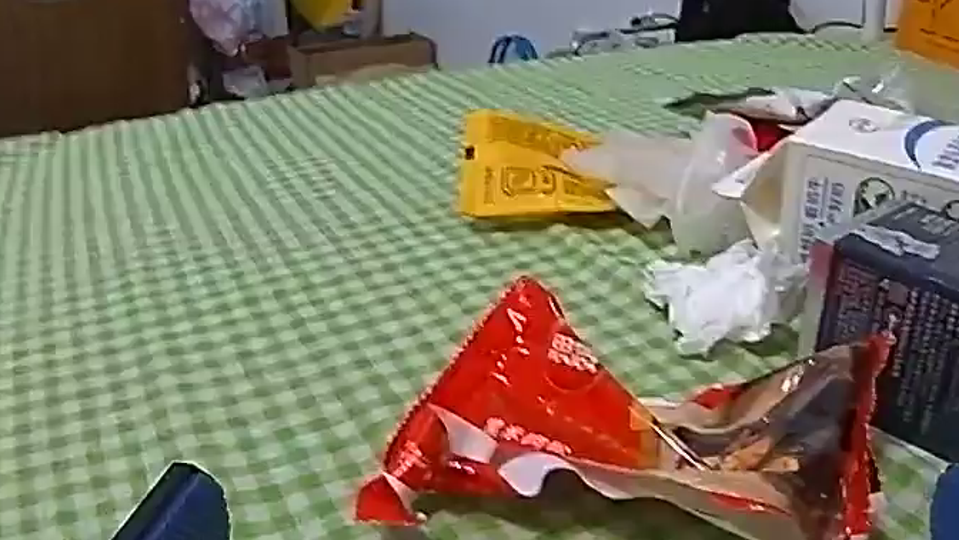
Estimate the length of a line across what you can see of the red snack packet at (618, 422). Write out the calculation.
True size: about 12.2 cm
Endpoints: (423, 398), (872, 453)
Size in pixels = sqrt((872 - 423)^2 + (453 - 398)^2) = 452 px
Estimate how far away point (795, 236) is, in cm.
34.4
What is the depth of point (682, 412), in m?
0.24
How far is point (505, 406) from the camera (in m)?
0.24
